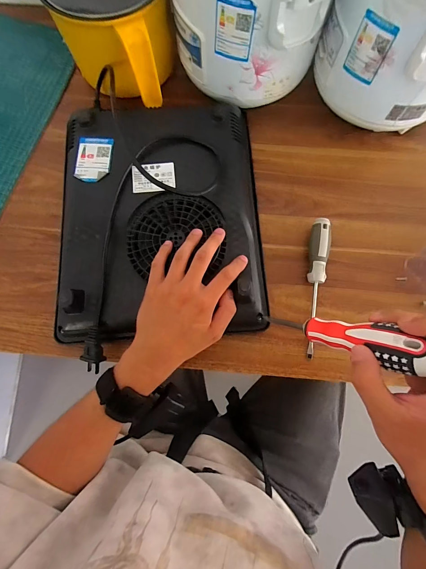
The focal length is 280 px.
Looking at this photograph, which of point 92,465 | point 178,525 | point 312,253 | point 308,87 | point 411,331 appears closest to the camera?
point 411,331

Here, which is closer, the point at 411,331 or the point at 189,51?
the point at 411,331

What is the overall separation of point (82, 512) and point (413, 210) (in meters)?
0.55

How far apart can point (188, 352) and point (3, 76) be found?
1.772 feet

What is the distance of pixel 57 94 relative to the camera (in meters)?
0.47

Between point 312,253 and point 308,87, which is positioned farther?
point 308,87

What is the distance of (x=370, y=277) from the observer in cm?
39.6

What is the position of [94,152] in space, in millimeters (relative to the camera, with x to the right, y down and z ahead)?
(-158, -175, 377)

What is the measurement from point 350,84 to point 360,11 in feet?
0.24

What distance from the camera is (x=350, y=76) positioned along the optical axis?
0.38m

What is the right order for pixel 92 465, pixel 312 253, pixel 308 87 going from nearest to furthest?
pixel 92 465 < pixel 312 253 < pixel 308 87

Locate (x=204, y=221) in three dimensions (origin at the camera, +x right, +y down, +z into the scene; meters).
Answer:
(-0.010, -0.080, 0.357)

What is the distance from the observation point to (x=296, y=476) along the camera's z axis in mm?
464

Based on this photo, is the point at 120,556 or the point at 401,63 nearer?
the point at 120,556

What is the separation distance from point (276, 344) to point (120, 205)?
0.27 meters

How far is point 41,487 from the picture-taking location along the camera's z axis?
0.892 ft

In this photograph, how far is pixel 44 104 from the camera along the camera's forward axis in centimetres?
45.7

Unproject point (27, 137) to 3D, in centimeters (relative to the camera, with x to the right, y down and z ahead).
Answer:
(-29.1, -23.0, 44.4)

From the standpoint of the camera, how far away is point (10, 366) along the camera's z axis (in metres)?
1.05

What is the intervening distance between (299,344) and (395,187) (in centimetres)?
28.4

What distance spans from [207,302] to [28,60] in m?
0.52

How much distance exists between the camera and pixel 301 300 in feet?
1.26

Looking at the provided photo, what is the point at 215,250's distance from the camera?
0.34m
